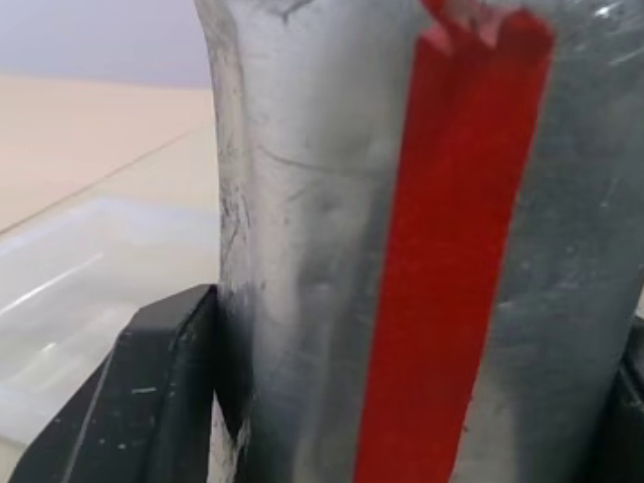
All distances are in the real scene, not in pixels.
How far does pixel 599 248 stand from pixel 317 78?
1.14 inches

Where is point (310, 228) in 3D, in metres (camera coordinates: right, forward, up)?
(-0.001, 0.064, 0.001)

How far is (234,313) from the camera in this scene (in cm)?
7.9

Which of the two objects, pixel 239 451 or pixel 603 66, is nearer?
pixel 603 66

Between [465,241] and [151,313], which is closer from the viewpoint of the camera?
[465,241]

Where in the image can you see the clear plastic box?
[33, 317]

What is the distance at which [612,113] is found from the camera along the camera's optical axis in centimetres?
6.1

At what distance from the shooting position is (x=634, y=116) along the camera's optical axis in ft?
0.201

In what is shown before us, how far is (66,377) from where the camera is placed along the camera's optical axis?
24.7 cm

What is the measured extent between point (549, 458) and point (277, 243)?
0.036 meters

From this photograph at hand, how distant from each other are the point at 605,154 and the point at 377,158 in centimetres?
1.9

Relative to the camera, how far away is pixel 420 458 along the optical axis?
0.229 feet

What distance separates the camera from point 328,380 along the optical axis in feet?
0.224

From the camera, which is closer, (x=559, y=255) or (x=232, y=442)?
(x=559, y=255)

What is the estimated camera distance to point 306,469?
0.240ft

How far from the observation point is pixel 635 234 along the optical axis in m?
0.065

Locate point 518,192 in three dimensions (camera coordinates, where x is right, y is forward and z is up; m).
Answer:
(0.016, 0.061, 0.004)

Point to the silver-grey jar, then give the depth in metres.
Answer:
(451, 283), 0.063 metres
